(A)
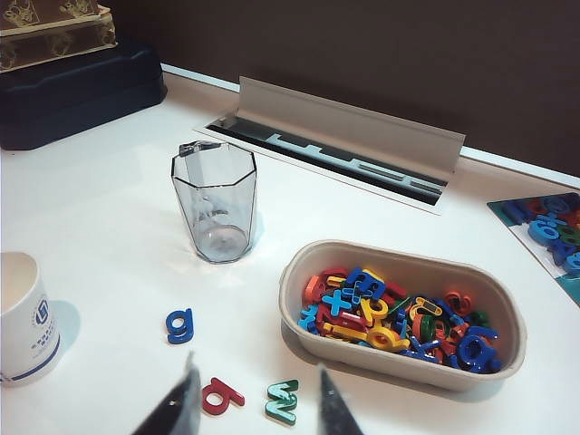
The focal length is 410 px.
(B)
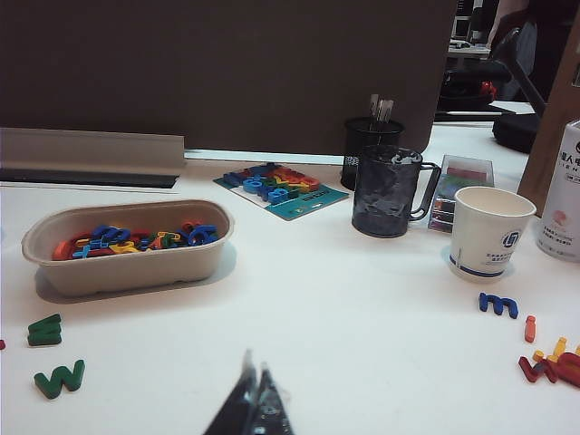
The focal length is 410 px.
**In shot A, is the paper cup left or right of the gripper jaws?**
left

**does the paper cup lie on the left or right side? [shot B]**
right

